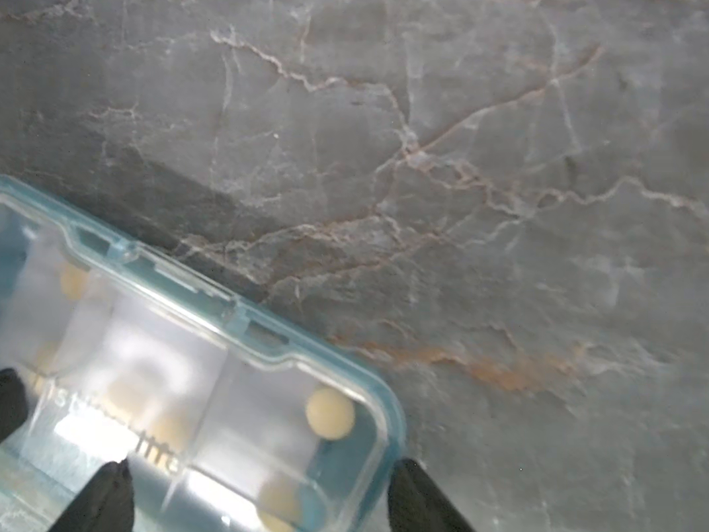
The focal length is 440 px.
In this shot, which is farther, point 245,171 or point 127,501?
point 245,171

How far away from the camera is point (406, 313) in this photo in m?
0.115

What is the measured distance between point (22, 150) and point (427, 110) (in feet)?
0.361

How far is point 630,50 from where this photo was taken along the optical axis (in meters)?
0.111

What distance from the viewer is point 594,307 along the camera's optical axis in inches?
4.60

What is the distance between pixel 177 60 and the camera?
106 mm

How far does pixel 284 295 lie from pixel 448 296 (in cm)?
4.0

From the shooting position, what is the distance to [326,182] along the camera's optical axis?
4.37 inches

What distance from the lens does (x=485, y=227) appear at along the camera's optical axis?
114 mm

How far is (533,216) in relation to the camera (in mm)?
114

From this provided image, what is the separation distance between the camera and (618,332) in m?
0.118

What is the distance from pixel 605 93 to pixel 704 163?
0.025 metres

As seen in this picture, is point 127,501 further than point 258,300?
No

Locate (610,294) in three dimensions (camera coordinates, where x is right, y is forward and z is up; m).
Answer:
(0.056, 0.116, -0.005)

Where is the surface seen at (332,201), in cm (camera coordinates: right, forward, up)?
(-0.6, 11.2, 1.5)

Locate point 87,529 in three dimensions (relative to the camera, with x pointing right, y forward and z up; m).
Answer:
(-0.044, 0.069, -0.041)

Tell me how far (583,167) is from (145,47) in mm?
111

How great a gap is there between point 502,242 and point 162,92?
92 millimetres

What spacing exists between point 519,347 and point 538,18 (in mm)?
71

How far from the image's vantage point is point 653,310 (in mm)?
117

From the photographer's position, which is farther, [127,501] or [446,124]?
[446,124]
